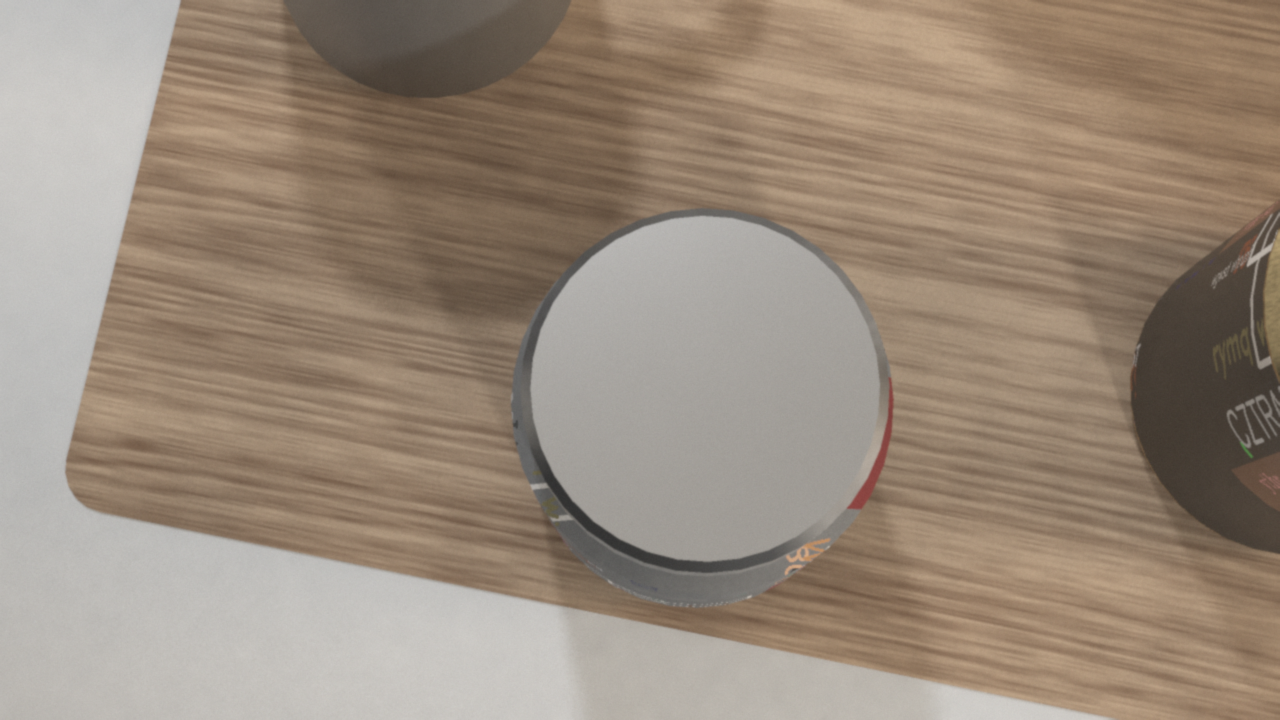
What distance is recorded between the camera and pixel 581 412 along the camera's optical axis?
369 millimetres

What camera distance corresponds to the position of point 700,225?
375 mm

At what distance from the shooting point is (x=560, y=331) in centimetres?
37.1

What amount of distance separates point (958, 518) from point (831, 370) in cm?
10.3

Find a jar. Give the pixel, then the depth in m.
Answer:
(702,406), 0.369 m

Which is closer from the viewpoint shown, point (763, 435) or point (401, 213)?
point (763, 435)

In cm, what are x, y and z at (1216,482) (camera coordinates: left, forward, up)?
(-12.2, 42.1, -2.6)

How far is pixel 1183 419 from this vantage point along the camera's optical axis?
0.42 meters

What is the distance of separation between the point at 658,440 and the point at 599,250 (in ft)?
0.12

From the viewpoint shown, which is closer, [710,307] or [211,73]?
[710,307]

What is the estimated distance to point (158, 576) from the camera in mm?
459

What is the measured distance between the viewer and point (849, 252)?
470 mm

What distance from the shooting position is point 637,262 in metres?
0.37

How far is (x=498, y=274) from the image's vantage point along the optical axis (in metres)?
0.47

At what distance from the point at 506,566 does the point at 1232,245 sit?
17.6 cm

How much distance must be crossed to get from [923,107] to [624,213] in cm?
7.6

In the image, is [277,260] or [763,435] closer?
[763,435]

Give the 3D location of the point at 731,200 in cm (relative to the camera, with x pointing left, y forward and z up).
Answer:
(-2.2, 47.2, 3.8)
